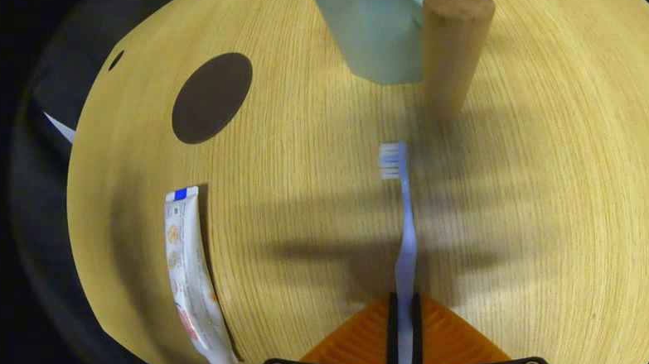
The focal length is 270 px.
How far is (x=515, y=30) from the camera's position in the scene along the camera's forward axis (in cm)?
13.9

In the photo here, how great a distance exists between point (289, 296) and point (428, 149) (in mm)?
130

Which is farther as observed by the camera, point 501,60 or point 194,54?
point 194,54

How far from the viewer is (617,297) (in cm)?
8.3

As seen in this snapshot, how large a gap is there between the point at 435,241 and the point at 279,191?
0.097 metres

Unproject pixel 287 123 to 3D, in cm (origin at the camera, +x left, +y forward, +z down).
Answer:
(2.5, 17.3, -4.3)

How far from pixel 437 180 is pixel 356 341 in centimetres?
10.2

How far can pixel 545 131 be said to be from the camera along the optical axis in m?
0.124

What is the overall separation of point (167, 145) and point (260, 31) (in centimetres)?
13.3

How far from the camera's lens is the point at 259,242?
0.541 ft

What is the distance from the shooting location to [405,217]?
14.1cm

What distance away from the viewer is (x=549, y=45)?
0.422 ft

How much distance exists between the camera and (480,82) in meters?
0.142

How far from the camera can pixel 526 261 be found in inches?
4.54

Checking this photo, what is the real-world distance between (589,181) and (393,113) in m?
0.135

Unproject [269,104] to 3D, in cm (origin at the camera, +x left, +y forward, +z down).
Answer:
(4.0, 18.0, -6.0)

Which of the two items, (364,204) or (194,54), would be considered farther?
(194,54)

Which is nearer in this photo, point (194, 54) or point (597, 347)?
point (597, 347)

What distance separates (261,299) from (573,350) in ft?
0.718

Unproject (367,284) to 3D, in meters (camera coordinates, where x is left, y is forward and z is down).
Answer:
(-0.022, 0.141, 0.065)

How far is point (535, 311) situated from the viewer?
0.350 ft
